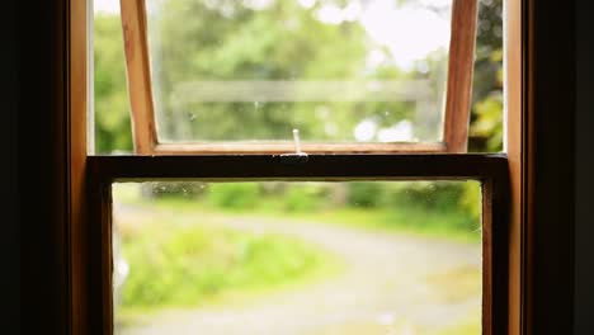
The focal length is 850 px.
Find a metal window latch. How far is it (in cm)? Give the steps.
Location: (297, 152)
Edges: (292, 164), (298, 130)
Size in the image = sqrt((298 - 292)^2 + (164 - 130)^2) = 35 px
Real size ≈ 5.5 cm
Distance from the camera = focal length * real size / size in the image = 850 * 5.5 / 35 = 133.6 cm
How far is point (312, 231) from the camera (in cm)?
200.3
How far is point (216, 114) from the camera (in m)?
1.656
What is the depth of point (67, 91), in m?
1.280
